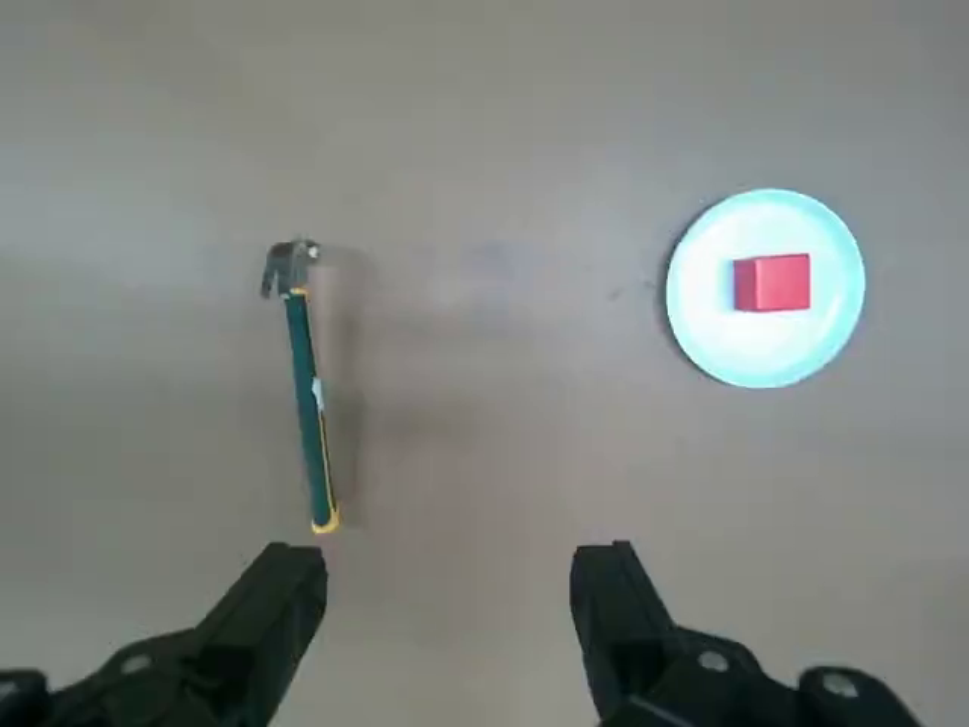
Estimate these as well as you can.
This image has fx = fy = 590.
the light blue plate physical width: 7.3 inches
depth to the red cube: 20.1 inches
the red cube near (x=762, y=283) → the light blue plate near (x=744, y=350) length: 3.1 inches
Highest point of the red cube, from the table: 2.0 inches
